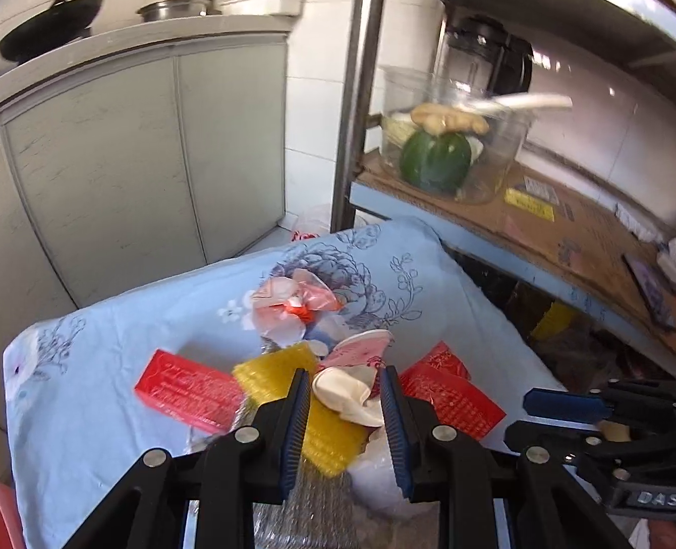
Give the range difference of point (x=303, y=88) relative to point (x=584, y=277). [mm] It's 492 millimetres deeper.
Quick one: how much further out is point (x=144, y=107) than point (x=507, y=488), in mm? About 431 millimetres further away.
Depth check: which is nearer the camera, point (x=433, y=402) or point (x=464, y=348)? The closer one is point (x=433, y=402).
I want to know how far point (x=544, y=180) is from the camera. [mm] I'd estimate 541 millimetres.
